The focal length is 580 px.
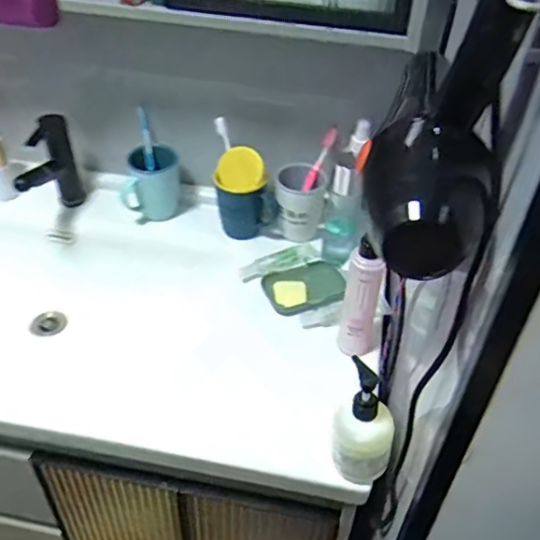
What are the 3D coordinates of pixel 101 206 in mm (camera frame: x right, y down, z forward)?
(-298, -113, 1033)

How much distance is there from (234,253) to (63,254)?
0.310 m

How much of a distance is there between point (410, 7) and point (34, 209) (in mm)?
716

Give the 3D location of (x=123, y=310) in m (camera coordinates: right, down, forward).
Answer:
(-0.265, 0.074, 1.062)

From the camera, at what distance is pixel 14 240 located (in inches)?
41.10

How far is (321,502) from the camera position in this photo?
2.335 ft

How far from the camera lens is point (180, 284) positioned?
1045 mm

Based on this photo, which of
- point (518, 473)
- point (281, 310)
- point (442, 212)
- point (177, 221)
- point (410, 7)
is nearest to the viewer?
point (442, 212)

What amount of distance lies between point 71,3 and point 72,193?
359 mm

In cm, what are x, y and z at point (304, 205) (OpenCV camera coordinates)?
(5.5, -10.5, 94.1)

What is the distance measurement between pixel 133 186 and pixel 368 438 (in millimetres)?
598

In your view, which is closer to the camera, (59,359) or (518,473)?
(518,473)

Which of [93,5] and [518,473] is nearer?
[518,473]

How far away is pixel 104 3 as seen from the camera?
0.770 meters

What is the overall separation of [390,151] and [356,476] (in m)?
0.410

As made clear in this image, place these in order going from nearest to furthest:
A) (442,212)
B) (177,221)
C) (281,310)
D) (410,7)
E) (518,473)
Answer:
(442,212), (518,473), (410,7), (281,310), (177,221)

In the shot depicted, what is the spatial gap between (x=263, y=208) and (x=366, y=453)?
476 millimetres

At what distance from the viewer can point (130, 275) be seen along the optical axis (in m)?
1.049

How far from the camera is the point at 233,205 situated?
0.950 meters

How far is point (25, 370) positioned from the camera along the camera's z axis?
1.039 meters

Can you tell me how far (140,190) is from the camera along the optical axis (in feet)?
3.261

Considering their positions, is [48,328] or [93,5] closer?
[93,5]

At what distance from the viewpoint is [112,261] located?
104.4 centimetres
